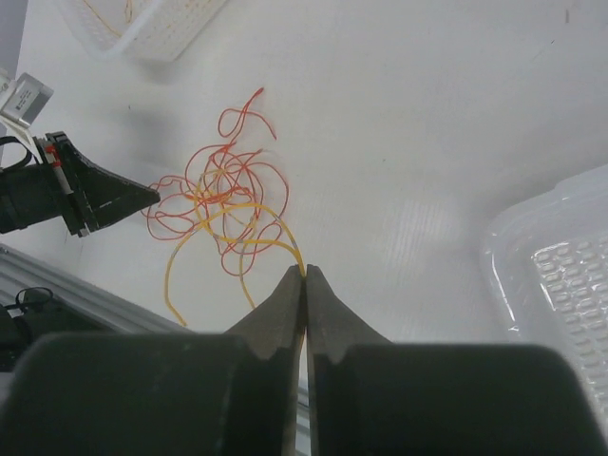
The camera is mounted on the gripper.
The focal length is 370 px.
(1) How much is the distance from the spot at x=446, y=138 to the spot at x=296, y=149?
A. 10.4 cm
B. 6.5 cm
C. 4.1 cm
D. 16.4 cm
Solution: D
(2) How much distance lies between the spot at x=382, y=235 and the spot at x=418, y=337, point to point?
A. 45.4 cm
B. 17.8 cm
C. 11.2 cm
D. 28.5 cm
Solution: C
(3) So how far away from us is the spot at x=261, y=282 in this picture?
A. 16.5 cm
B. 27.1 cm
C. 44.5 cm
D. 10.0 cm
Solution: C
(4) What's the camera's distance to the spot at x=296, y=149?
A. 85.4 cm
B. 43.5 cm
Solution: B
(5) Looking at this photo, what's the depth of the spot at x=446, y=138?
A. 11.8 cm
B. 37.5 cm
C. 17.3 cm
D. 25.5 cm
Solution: B
